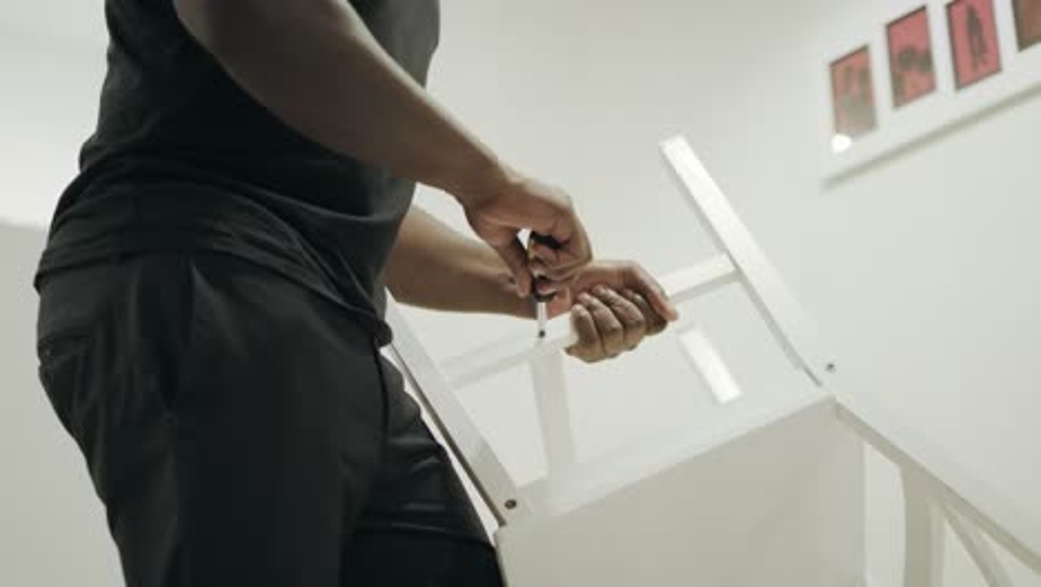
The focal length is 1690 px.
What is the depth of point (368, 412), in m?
2.01
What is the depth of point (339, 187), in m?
2.06
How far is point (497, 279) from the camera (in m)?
2.66
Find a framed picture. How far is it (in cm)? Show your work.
Pixel: (910, 56)
Edges: (908, 103), (913, 12)
Apparent size = √((913 - 908)² + (103 - 12)²) = 91 px
Physical size ≈ 21.7 cm
Distance from the camera = focal length · physical size / apparent size = 1690 · 21.7 / 91 = 403.0 cm
